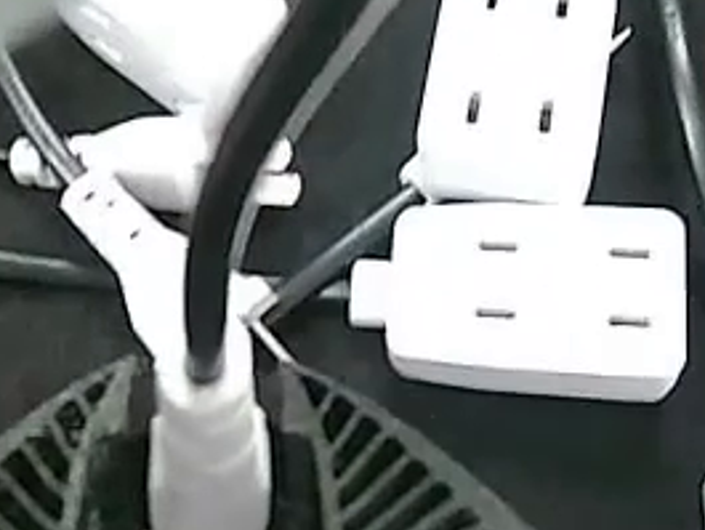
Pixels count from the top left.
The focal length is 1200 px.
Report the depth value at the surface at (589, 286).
Roughly 20 centimetres.
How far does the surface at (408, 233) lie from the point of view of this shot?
It's roughly 20 centimetres from the lens.
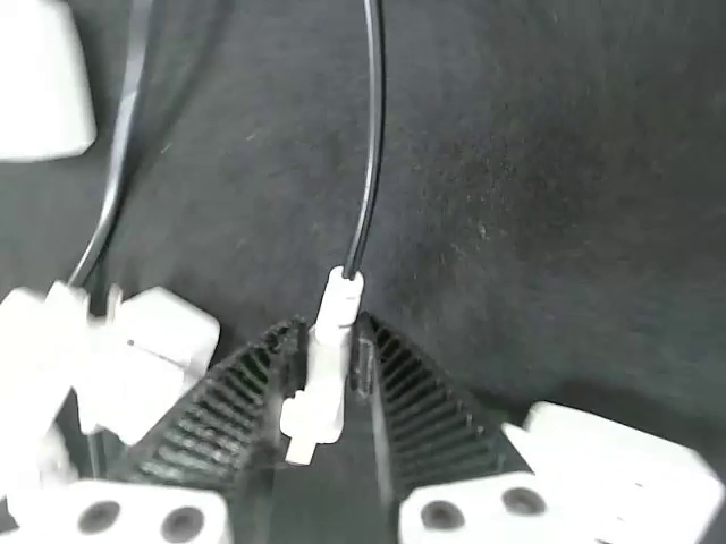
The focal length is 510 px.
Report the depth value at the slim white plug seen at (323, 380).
Roughly 13 centimetres.
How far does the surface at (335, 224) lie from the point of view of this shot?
It's roughly 17 centimetres from the lens.
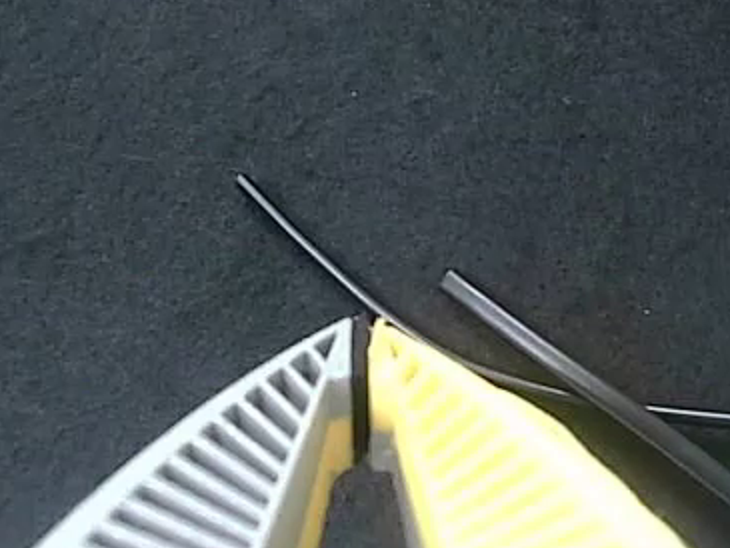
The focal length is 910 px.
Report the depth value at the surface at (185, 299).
Roughly 19 centimetres.
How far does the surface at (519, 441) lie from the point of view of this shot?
It's roughly 10 centimetres from the lens.
